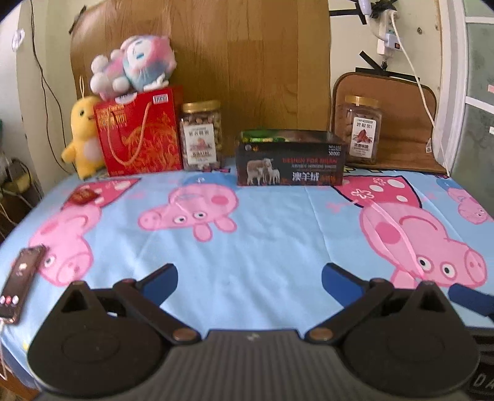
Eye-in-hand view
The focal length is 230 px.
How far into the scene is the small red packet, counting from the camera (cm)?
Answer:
39.4 centimeters
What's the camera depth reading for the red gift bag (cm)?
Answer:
42.6 centimeters
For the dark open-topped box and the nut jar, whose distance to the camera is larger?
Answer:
the nut jar
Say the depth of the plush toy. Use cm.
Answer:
36.2 centimeters
